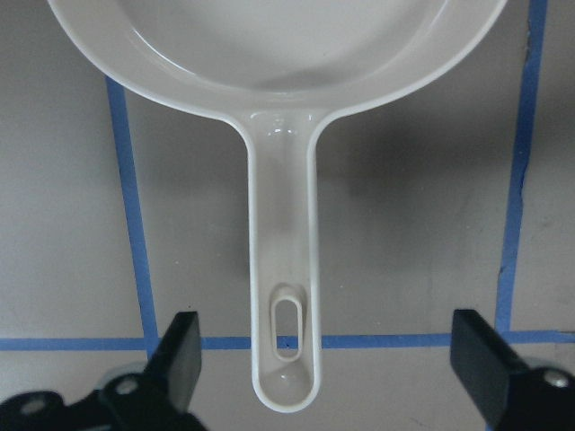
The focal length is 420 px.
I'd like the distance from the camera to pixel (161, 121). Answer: That's 9.8 in.
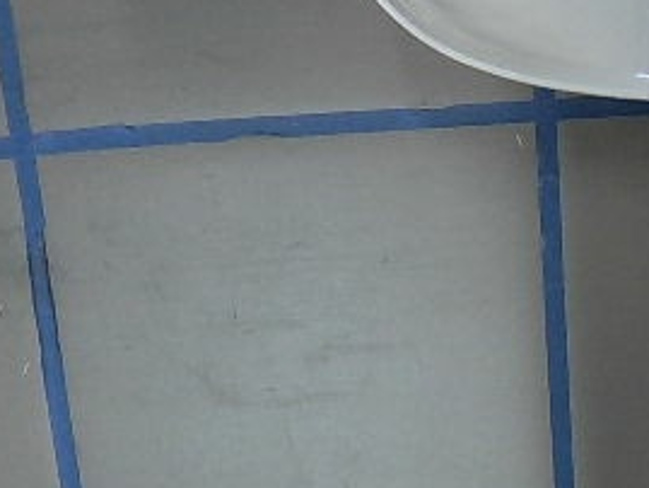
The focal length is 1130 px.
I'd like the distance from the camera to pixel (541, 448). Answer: That's 20.8 in.
